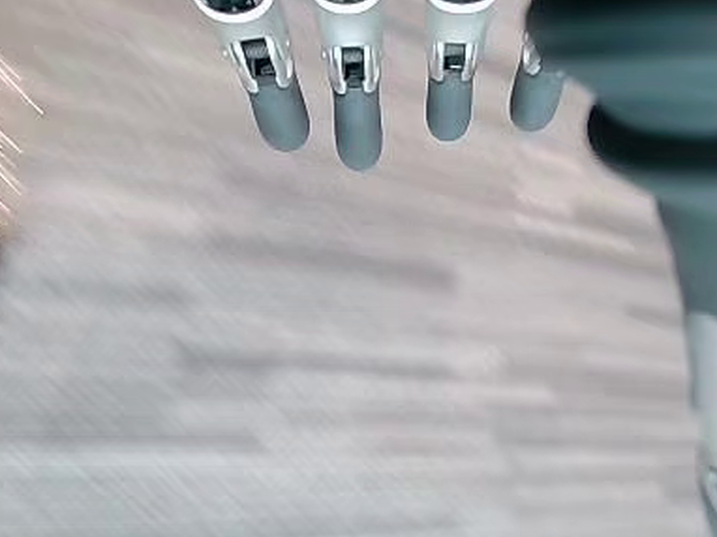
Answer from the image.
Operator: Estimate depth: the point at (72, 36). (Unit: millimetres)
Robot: about 478 mm
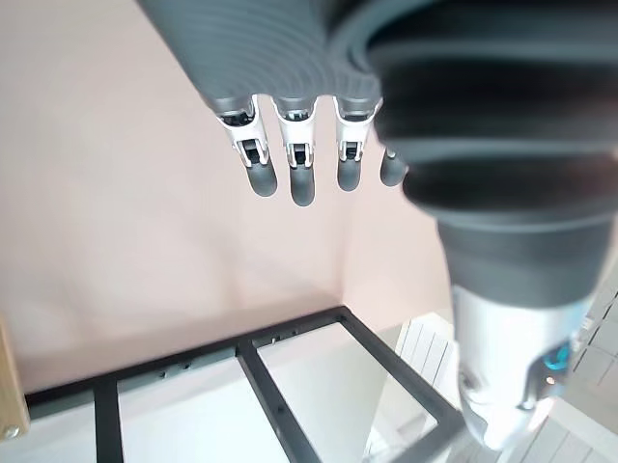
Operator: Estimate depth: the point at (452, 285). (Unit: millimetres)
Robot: about 79 mm
